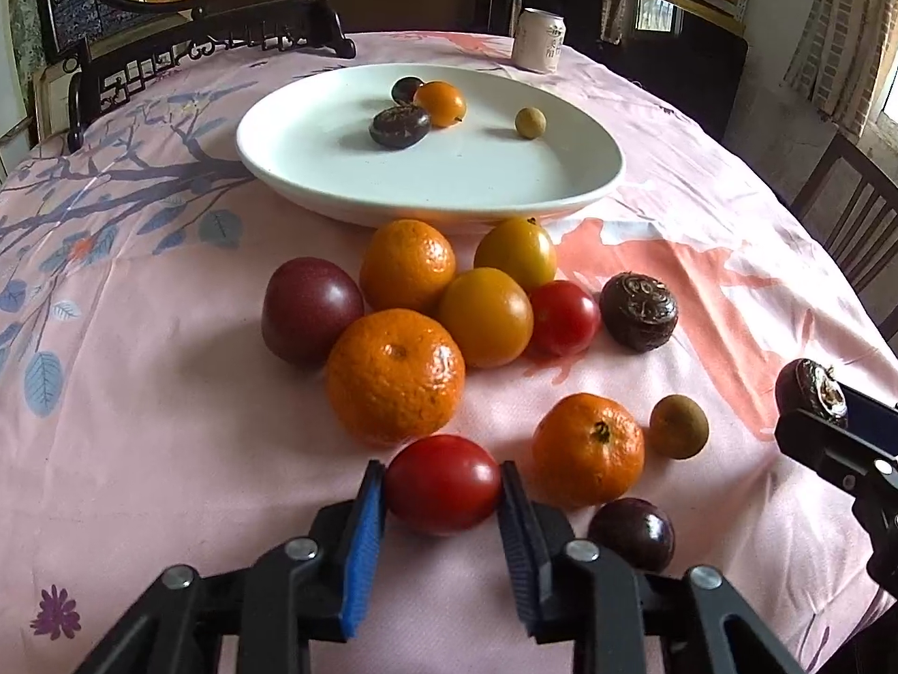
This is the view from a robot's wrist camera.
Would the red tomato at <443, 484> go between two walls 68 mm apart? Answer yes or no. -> yes
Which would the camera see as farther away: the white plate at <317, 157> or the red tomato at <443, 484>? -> the white plate
